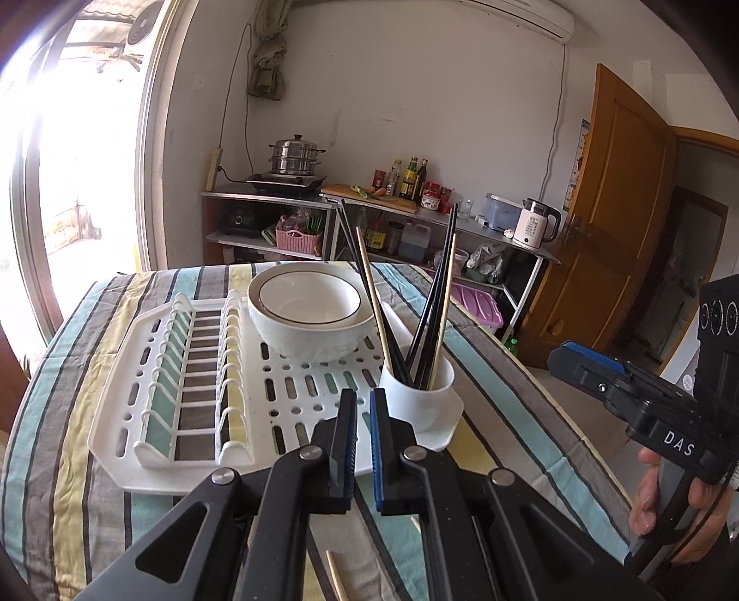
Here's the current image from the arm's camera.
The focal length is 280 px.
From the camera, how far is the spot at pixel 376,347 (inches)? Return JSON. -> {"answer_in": 14.8}
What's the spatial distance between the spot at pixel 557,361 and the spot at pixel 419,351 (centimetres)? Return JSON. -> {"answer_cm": 15.8}
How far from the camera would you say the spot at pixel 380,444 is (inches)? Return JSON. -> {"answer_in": 3.3}
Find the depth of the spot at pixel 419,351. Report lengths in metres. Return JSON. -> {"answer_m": 0.287}
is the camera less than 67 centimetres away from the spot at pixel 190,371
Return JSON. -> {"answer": true}
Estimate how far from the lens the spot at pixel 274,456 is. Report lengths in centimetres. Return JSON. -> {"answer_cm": 22.0}
